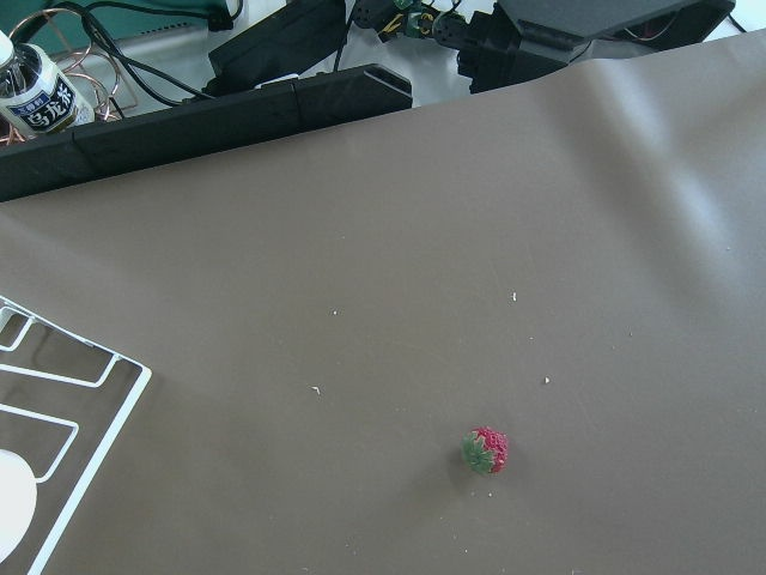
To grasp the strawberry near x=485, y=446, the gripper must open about 30 mm.
